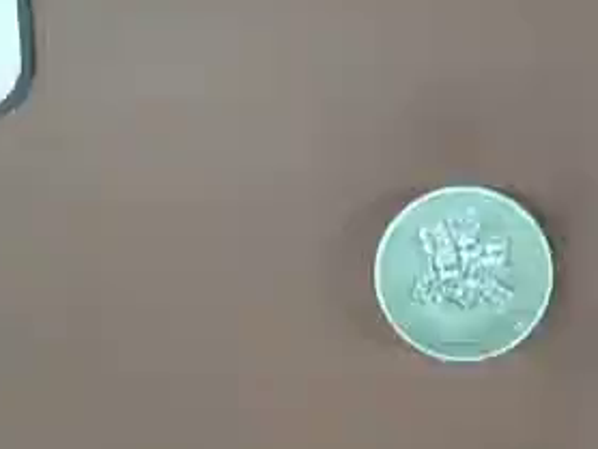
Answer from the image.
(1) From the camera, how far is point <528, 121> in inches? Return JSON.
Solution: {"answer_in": 23.1}
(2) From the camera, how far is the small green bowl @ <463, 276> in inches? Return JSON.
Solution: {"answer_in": 22.9}
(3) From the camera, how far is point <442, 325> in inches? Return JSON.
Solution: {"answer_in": 22.9}
